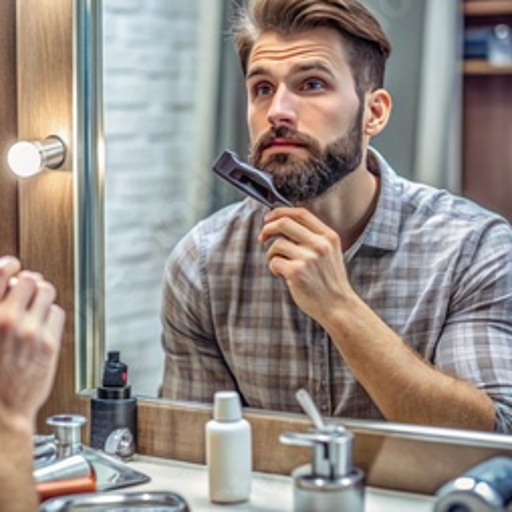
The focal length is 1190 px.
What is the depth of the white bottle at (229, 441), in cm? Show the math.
Opposite edges: (227, 391), (229, 504)
Real size ≈ 10.5 cm
Size in the image = √((229 - 227)² + (504 - 391)²) = 113 px
Depth = focal length · real size / size in the image = 1190 · 10.5 / 113 = 110.6 cm
